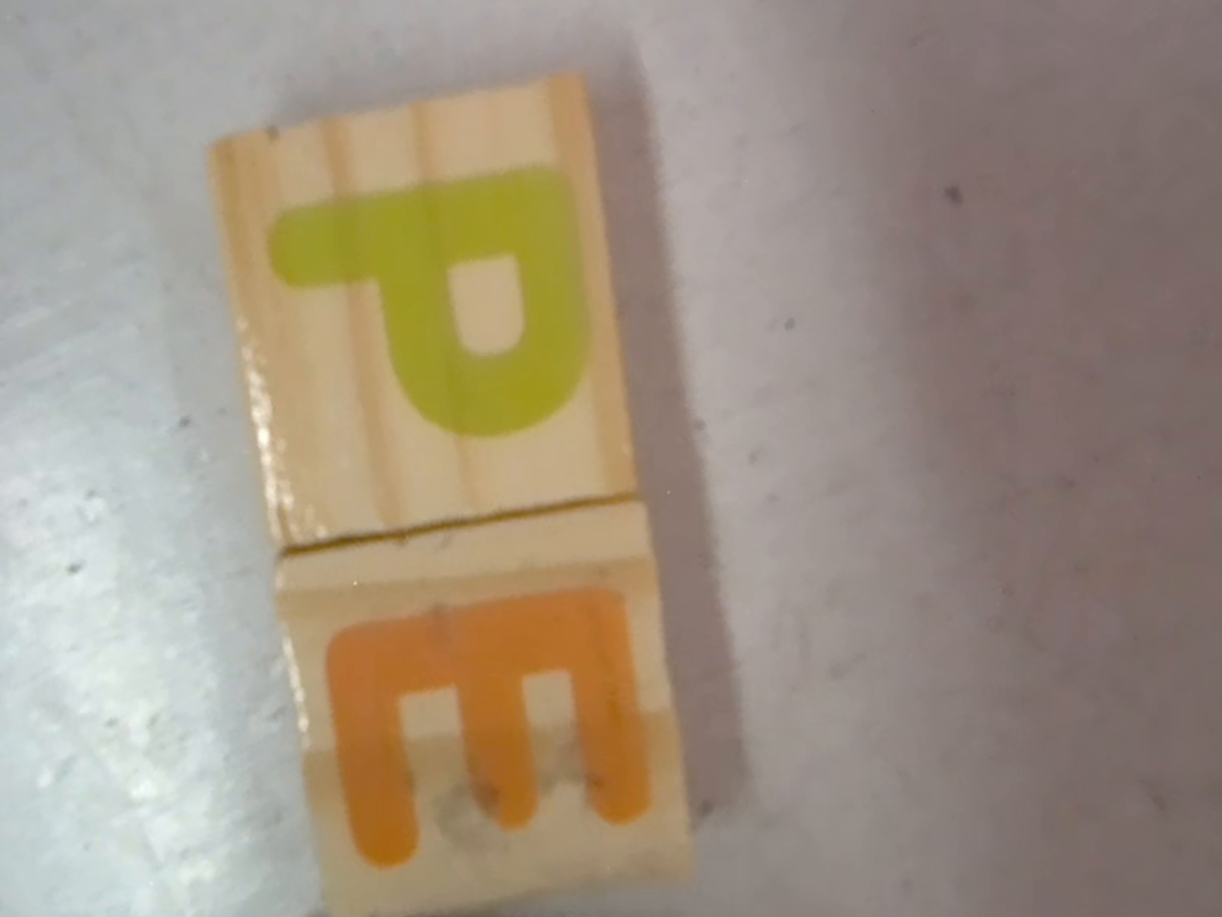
Q: Does the block at (x=413, y=229) measure wider than 18 millimetres across?
Options: Yes | No
A: Yes
Q: What's the depth to the block at (x=413, y=229)?
Options: 124 millimetres | 81 millimetres
A: 81 millimetres
